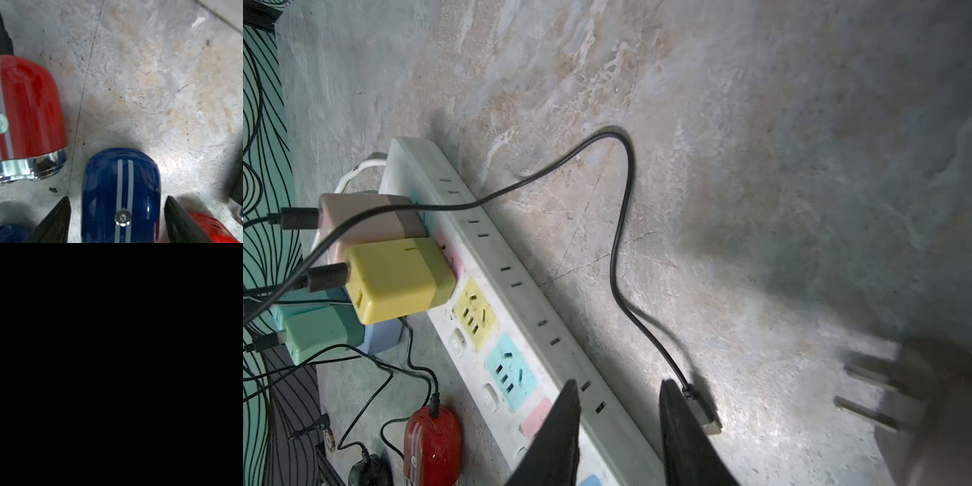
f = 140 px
1. lateral delta fingertips to the blue shaver at 120,189
(in centimeters) Leave out the unit. Use signs: + is right.
+0.2
2. Specify the displacement of the fingertips to the red shaver at 9,118, resolved along the gripper's left-right, up-down and forward-back axes. (in centimeters) Leave out the unit. Positive means right and down and forward.
[-5.9, -5.7, +0.6]
3. Teleop check: in the wrist view, should I jog up or down to line up with the blue shaver at 120,189, and how far, in centimeters? Leave out the unit. Use signs: + is down.
-1.8
